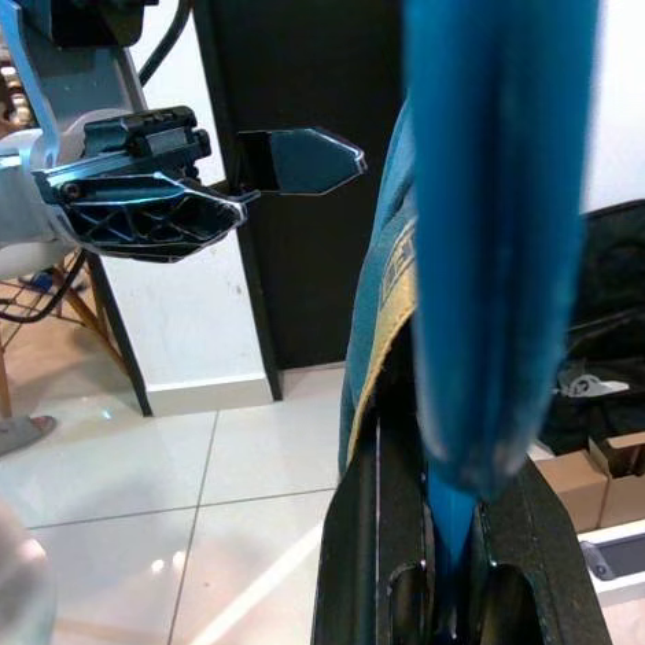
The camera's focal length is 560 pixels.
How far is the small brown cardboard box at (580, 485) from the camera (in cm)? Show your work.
Actual size ≈ 12.7 cm
Endpoints: (563, 456), (599, 516)
Size in pixels = √((599 - 563)² + (516 - 456)²) = 70 px
Depth = focal length × actual size / size in pixels = 560 × 12.7 / 70 = 101.6 cm
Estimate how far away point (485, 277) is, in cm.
6.1
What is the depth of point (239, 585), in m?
1.06
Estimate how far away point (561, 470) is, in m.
1.01
